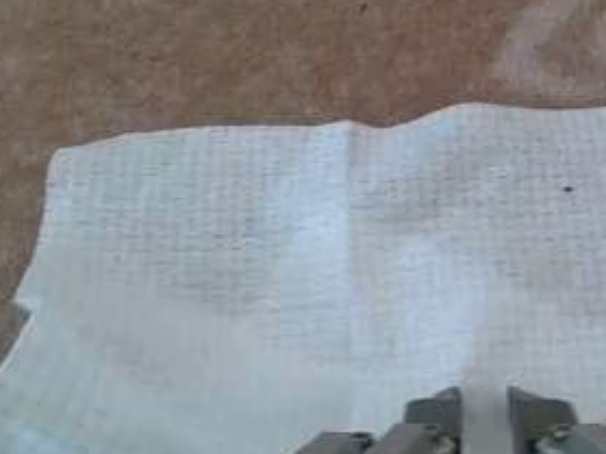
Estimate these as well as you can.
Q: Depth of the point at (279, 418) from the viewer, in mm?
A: 227 millimetres from the camera.
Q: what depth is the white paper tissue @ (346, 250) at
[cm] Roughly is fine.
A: Its depth is about 25 centimetres.
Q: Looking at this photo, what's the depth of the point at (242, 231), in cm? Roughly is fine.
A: Its depth is about 26 centimetres.
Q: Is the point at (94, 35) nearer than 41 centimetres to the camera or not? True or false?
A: true
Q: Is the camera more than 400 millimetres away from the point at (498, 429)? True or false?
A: false
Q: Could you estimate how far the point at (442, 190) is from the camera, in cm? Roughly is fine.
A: Approximately 25 centimetres.
